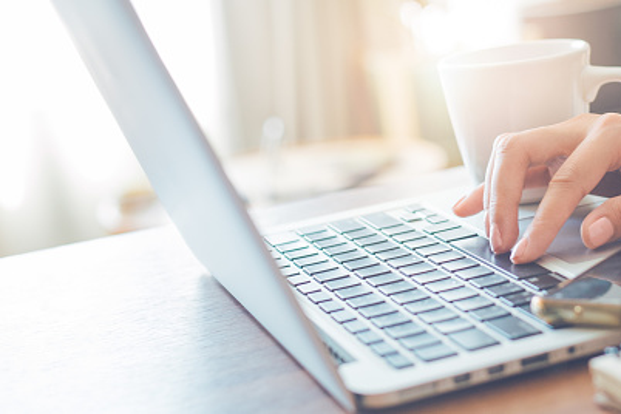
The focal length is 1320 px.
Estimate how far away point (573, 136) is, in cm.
76.8
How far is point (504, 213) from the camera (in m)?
0.72
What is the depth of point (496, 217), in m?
0.72
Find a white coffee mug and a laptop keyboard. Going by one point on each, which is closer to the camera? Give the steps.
White coffee mug: pixel (524, 91), depth ≈ 80.1 cm
Laptop keyboard: pixel (411, 283), depth ≈ 67.6 cm
Comparison: 67.6 < 80.1
Answer: laptop keyboard
